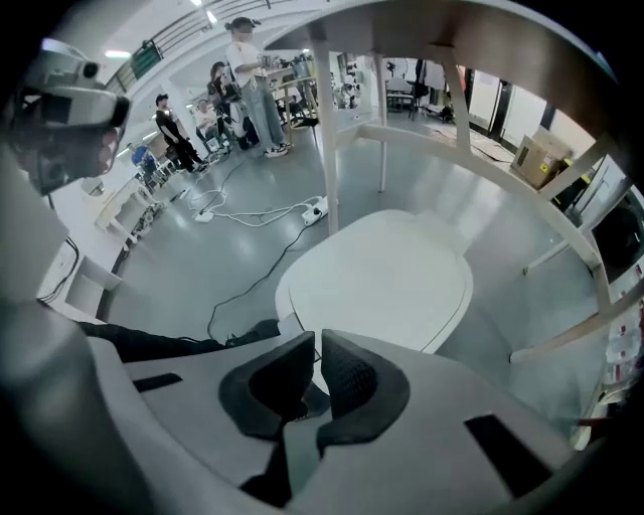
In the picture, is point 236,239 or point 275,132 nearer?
point 236,239

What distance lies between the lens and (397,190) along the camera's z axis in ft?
2.902

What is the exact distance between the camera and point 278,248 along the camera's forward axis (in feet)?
2.636

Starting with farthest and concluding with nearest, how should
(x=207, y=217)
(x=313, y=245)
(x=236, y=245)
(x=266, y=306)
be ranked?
1. (x=207, y=217)
2. (x=236, y=245)
3. (x=313, y=245)
4. (x=266, y=306)

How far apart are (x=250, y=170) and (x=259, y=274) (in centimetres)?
143.5

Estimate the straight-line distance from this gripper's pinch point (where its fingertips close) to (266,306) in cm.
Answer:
61.5

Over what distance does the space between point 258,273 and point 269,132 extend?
1.667 m

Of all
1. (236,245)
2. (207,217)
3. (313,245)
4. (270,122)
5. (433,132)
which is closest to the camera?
(313,245)

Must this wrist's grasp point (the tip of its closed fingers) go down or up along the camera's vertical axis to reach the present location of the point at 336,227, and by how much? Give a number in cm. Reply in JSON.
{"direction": "up", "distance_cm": 17.9}

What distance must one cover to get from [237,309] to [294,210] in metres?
0.659

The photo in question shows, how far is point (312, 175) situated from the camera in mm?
1161

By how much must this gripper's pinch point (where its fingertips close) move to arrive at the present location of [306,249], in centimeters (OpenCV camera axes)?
(-6.1, -8.0, 66.0)

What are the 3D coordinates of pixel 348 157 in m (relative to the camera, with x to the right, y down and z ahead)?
(0.263, -0.890, 1.231)

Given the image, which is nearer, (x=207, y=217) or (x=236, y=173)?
(x=207, y=217)

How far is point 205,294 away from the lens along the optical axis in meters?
0.741

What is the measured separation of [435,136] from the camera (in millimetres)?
1454

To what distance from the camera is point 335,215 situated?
2.071ft

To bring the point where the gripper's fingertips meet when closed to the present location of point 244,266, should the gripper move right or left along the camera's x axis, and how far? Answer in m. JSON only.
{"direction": "left", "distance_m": 0.410}

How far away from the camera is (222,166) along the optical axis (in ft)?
6.500

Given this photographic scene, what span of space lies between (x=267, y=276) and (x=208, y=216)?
0.942m

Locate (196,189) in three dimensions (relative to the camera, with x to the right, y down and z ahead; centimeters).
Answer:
(-175.0, -93.7, 171.8)

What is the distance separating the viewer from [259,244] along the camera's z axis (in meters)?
0.846

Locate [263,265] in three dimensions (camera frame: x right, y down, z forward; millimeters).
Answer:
(-295, 51, 766)

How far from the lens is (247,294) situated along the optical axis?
695 mm

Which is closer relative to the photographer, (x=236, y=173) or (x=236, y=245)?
(x=236, y=245)

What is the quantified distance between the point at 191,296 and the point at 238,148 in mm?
3014

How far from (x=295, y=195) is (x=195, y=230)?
3.060 ft
